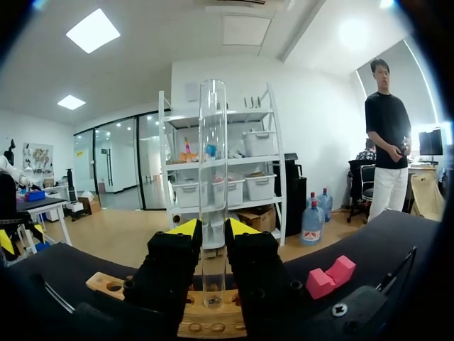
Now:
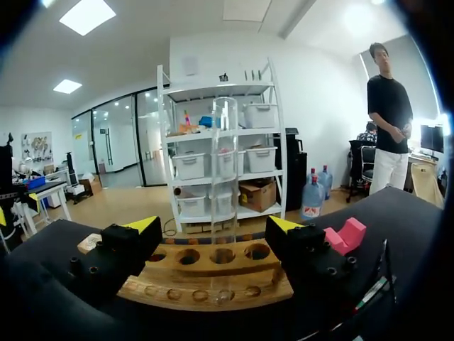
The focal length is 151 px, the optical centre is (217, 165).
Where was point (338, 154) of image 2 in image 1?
[337, 175]
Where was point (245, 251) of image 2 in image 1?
[232, 298]
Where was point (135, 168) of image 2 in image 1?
[135, 190]
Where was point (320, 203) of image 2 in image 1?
[320, 227]
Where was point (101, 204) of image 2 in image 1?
[100, 225]
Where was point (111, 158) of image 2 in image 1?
[111, 178]
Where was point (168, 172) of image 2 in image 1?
[167, 197]
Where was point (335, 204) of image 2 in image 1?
[336, 225]
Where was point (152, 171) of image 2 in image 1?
[152, 195]
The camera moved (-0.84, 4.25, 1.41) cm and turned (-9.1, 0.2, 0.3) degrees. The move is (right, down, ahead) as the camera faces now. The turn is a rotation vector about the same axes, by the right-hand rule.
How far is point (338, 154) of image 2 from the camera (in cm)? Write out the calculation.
Match in image 1: (337, 175)
Lens distortion: too large to triangulate
Estimated depth ~ 181.7 cm
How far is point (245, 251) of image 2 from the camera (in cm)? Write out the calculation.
Match in image 1: (232, 298)
Lens distortion: too large to triangulate
Estimated depth ~ 11.2 cm
